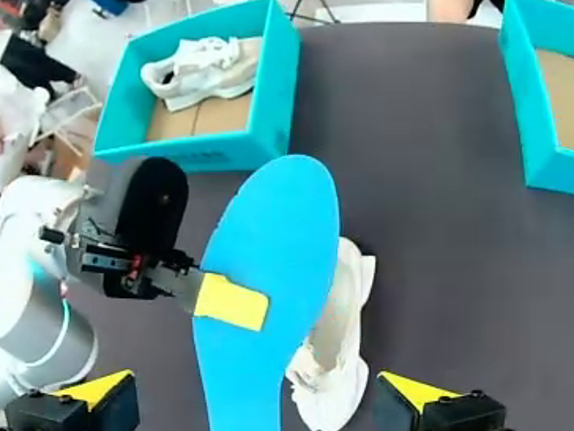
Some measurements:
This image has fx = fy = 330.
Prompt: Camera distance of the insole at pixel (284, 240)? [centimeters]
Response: around 20.0 centimeters

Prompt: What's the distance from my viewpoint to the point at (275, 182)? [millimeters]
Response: around 214 millimeters

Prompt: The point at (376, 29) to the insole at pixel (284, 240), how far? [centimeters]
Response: around 57.5 centimeters

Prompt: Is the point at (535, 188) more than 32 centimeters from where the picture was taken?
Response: yes

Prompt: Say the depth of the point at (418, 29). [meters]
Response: around 0.547 meters

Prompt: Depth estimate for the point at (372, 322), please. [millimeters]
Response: around 471 millimeters

